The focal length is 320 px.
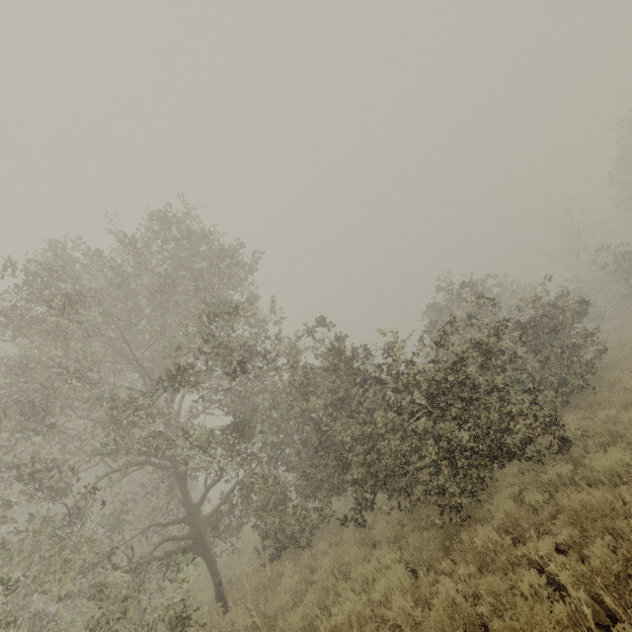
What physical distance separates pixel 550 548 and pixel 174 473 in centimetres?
954

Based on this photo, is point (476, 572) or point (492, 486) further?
point (492, 486)

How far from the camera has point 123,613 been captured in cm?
629

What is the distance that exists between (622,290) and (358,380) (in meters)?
29.2

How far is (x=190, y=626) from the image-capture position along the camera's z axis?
6.50 meters

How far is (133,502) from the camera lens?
10.8 meters

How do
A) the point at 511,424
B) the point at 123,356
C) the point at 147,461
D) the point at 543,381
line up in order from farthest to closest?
the point at 543,381
the point at 123,356
the point at 147,461
the point at 511,424

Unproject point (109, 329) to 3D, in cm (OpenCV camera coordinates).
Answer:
(-655, 42, 1001)

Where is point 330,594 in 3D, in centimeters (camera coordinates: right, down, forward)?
(32, 628, 711)

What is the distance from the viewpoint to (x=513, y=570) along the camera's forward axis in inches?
200

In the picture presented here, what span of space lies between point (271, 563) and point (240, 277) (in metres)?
9.64

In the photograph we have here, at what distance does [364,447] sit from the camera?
8.69 meters

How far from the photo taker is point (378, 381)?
28.2 ft

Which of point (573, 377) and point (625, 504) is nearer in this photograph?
point (625, 504)

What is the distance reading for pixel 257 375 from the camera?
26.8 feet

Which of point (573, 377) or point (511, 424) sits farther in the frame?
point (573, 377)

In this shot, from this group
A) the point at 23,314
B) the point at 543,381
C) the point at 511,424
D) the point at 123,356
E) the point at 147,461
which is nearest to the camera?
the point at 511,424

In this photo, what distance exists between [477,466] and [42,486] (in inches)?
407

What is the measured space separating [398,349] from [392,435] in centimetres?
243

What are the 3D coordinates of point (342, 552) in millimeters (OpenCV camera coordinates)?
(687, 6210, 8297)

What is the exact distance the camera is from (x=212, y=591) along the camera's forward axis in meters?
10.0

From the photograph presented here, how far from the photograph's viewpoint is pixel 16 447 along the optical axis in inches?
282

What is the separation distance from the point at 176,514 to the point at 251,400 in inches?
264
